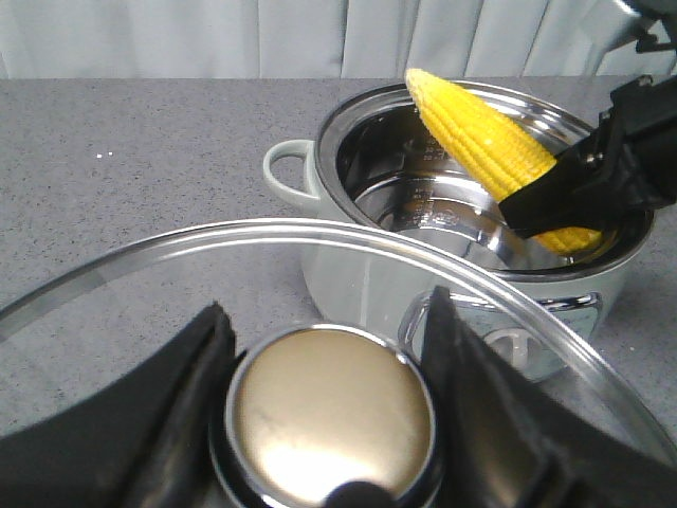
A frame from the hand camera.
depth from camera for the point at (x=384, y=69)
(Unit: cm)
75.0
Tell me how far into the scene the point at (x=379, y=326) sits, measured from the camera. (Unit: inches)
9.4
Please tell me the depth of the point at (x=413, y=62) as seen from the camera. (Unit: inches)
29.6
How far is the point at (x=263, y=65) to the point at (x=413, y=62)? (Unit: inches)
8.4
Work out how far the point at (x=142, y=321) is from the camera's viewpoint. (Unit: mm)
399
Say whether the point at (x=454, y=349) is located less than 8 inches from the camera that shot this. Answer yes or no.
yes
